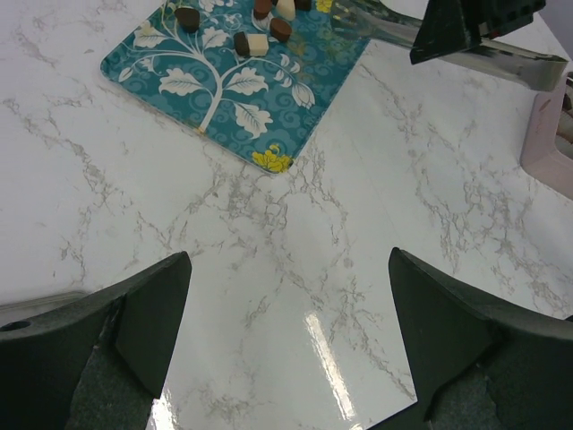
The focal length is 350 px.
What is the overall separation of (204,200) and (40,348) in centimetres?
35.1

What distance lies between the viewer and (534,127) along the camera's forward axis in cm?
54.8

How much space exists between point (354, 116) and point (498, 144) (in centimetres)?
23.6

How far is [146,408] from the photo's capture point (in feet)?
0.347

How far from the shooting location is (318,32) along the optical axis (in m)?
0.529

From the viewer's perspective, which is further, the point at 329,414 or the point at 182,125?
the point at 182,125

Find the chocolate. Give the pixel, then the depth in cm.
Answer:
(280, 29), 49.4 cm

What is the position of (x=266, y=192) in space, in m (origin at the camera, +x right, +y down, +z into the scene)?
(-0.030, -0.029, 0.426)

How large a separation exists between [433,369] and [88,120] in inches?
17.53

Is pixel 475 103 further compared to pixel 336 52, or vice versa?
pixel 475 103

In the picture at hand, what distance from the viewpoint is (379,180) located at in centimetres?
46.8

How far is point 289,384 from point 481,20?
14.76 inches

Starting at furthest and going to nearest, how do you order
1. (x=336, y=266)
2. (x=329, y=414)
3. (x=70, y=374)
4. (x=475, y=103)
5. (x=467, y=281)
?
(x=475, y=103) > (x=467, y=281) > (x=336, y=266) > (x=329, y=414) > (x=70, y=374)

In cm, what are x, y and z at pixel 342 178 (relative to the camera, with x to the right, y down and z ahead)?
(6.6, -4.9, 45.6)

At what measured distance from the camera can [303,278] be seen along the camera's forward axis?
1.313ft

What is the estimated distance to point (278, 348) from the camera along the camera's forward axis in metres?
0.369

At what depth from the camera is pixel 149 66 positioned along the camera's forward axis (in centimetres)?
44.7

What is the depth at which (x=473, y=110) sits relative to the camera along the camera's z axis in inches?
21.71
